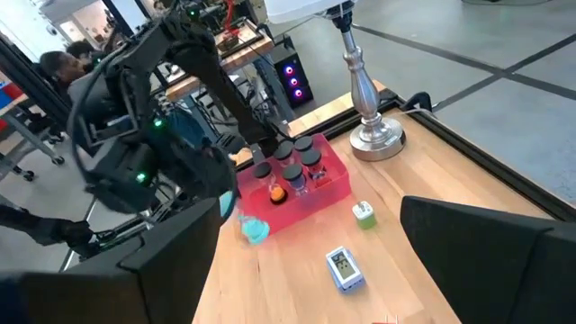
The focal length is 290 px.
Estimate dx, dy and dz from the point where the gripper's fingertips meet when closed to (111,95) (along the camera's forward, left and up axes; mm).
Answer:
(220, 211, 92)

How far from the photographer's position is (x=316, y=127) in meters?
0.866

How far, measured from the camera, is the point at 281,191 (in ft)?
2.294

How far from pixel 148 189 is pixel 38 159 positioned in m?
6.394

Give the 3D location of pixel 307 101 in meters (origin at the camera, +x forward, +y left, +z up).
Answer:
(2.880, -0.192, 0.586)

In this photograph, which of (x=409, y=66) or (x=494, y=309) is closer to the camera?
(x=494, y=309)

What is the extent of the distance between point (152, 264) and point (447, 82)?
2548 mm

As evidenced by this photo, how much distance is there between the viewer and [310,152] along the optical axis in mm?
637

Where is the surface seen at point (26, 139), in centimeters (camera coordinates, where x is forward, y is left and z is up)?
(445.4, 402.2, 32.0)

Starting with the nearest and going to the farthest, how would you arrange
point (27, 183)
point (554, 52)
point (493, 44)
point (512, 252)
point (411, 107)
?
1. point (512, 252)
2. point (411, 107)
3. point (554, 52)
4. point (493, 44)
5. point (27, 183)

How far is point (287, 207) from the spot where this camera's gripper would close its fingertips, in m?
0.509

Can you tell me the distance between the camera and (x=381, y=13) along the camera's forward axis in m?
3.831

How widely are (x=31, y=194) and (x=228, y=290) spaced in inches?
185.62

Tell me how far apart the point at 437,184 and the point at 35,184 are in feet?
17.739

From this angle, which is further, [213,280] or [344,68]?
[344,68]

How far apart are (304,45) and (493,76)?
2631 millimetres

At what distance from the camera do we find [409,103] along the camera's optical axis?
2.438 feet

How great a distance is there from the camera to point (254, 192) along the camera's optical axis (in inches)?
29.91

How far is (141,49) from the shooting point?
381 mm

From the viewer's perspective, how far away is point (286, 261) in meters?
0.580

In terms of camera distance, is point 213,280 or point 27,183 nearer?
point 213,280

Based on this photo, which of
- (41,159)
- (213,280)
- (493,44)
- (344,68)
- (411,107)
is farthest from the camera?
(41,159)

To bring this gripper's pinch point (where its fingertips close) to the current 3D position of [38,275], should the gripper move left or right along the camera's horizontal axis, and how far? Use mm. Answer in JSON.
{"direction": "left", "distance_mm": 43}

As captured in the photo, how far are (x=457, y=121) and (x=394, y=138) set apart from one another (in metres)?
1.473

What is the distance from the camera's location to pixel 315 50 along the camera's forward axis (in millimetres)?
3786

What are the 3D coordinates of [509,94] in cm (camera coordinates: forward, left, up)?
(184.8, -141.8, 42.0)

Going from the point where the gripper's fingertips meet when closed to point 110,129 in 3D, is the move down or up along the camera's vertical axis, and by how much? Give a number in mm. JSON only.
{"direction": "up", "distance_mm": 55}
